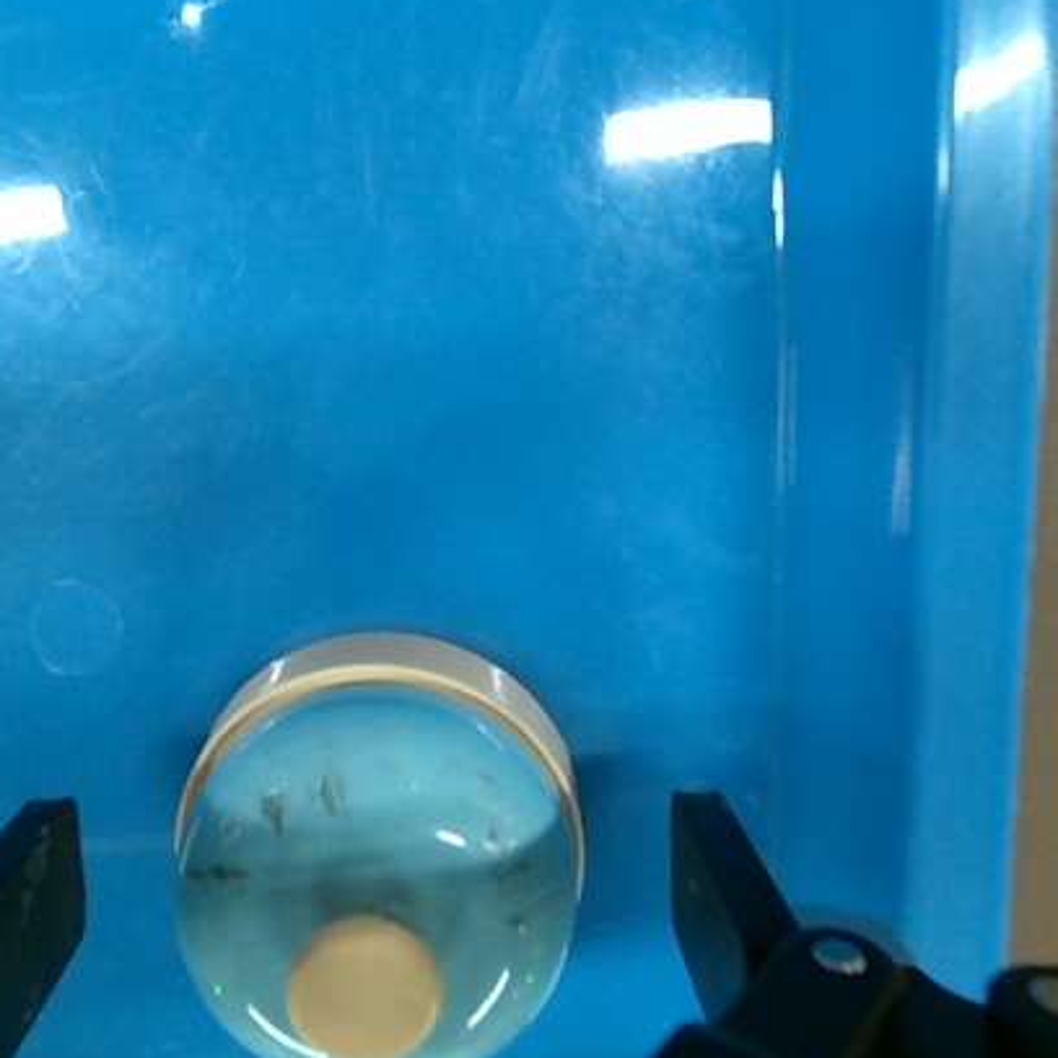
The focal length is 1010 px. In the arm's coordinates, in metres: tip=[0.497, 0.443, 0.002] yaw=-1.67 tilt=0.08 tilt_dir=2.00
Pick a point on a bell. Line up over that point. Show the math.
Bell: pixel (382, 846)
Spot straight below the gripper: (375, 812)
Offset right in the picture: about 0.005 m
Offset up in the picture: about 0.013 m (as if seen from straight overhead; perspective puts the point's pixel below the landing spot)
Picture right, in the arm's axes = (cos(yaw), sin(yaw)) = (cos(-1.67), sin(-1.67)) = (-0.099, -0.995)
Picture up, in the arm's axes = (-sin(yaw), cos(yaw)) = (0.995, -0.099)
Move = offset right * picture right + offset up * picture up = 0.005 * (-0.099, -0.995) + 0.013 * (0.995, -0.099) = (0.012, -0.006) m
Target = tip + move = (0.497, 0.443) + (0.012, -0.006) = (0.509, 0.437) m
Length of the move = sqrt(0.012^2 + (-0.006)^2) = 0.013 m
Lined up before the move (within 0.02 m)? 0.013 < 0.02, so yes
